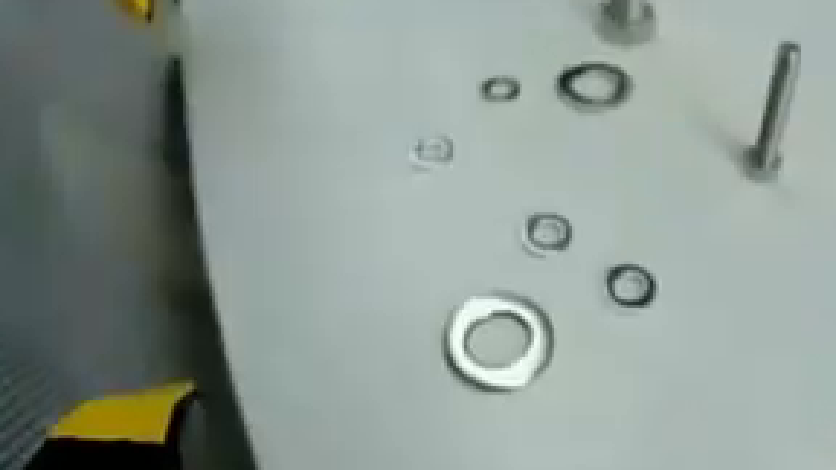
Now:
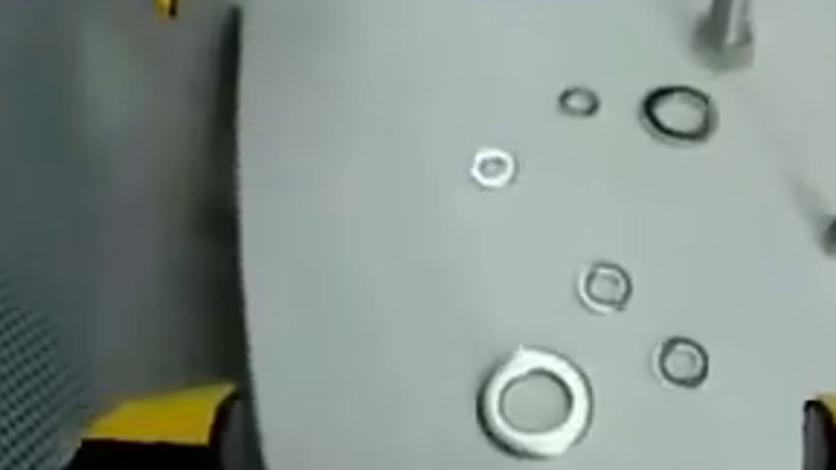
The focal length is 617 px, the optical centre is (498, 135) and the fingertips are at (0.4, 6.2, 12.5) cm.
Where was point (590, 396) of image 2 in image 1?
[548, 328]
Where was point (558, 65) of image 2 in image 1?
[479, 59]
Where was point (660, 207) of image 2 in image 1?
[587, 163]
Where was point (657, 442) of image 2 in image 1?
[615, 362]
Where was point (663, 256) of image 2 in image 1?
[596, 201]
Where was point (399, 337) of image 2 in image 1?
[362, 305]
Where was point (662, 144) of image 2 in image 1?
[581, 112]
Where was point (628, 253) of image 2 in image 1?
[564, 203]
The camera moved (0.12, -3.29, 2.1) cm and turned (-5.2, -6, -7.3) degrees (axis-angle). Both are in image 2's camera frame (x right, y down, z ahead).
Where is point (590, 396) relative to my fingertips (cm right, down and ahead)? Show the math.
Match in image 1: (548, 328)
Lens distortion: too large to triangulate
Depth by eye ≈ 18.1 cm
Right of the camera ≈ 2.9 cm
Down from the camera ≈ 8.2 cm
Offset = (right, down, depth) − fingertips = (2.9, 8.2, 18.1) − (0.4, 6.2, 12.5) = (2.5, 2.0, 5.6) cm
Between the fingers? no
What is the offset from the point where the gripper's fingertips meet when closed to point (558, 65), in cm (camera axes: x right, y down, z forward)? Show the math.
Match in image 1: (479, 59)
Lens distortion: small
Without the rotation = (479, 59) rotated by (5.2, 6, 7.3) degrees = (557, 3)
Shift in y = 3 − 65 = -62 px
Pixels from centre = 3 − 135 = -132 px
Depth = (focal length × move down − pixels from centre × move ahead) ÷ shift = (617 × (-3.29) − (-132) × 2.1) ÷ (-62) = (-2029.93 − (-277.2)) ÷ (-62) = -1752.73 ÷ (-62) = 28.3 cm
Right of the camera = (x − centre x) × depth ÷ focal length = (558 − 498) × 28.3 ÷ 617 = 2.8 cm
Down from the camera = (y − centre y) × depth ÷ focal length = (65 − 135) × 28.3 ÷ 617 = -3.2 cm
Offset = (right, down, depth) − fingertips = (2.8, -3.2, 28.3) − (0.4, 6.2, 12.5) = (2.4, -9.4, 15.8) cm
Between the fingers? no
